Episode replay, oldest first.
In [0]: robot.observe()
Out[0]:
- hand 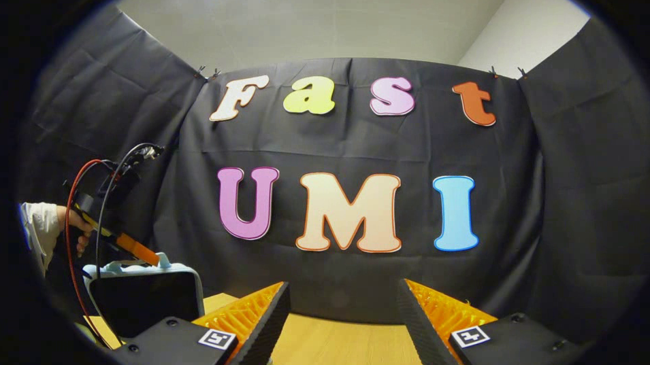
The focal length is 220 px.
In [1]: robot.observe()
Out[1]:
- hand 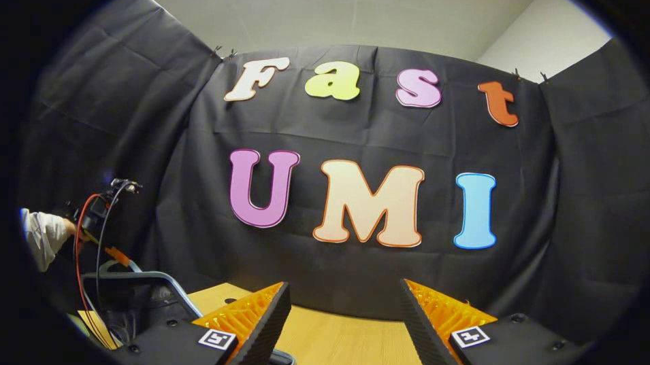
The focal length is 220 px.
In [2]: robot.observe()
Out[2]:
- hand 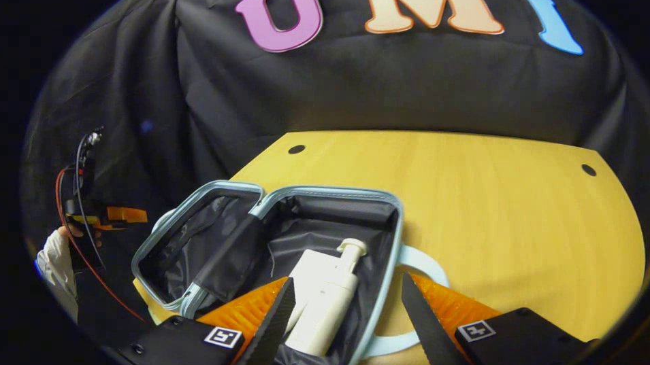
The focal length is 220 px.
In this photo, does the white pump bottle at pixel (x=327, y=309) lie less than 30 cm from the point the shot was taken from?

Yes

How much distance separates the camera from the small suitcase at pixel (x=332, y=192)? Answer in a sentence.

I'd estimate 34.9 cm.

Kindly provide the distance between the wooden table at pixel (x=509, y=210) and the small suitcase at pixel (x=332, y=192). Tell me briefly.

roughly 33.5 cm

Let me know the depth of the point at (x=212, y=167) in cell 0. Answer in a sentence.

It's roughly 90.6 cm from the lens.

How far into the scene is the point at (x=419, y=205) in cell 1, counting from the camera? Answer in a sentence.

The point at (x=419, y=205) in cell 1 sits about 69.9 cm away.

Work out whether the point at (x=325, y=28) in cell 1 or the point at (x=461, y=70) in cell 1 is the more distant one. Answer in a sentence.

My answer is the point at (x=325, y=28) in cell 1.

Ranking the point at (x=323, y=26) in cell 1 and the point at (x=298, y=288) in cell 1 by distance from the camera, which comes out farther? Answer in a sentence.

I'd go with the point at (x=323, y=26) in cell 1.

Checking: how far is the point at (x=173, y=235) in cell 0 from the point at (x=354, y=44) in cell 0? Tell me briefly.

roughly 268.8 cm

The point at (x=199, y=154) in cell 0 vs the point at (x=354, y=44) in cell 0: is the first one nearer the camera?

Yes

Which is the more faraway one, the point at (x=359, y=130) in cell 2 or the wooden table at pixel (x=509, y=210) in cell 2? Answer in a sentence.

The more distant is the point at (x=359, y=130) in cell 2.

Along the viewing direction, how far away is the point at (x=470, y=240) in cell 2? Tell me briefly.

27.9 cm, roughly.

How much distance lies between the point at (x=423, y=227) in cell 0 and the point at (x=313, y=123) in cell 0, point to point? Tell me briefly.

Close to 65.7 cm.

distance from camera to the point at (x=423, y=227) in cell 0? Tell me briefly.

Somewhere near 70.6 cm.

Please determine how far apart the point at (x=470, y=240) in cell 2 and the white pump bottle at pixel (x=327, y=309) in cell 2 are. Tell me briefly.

About 24.9 cm.

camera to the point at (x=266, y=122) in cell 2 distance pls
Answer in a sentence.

It's 74.2 cm away.

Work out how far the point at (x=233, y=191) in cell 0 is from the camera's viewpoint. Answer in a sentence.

I'd say 84.3 cm.

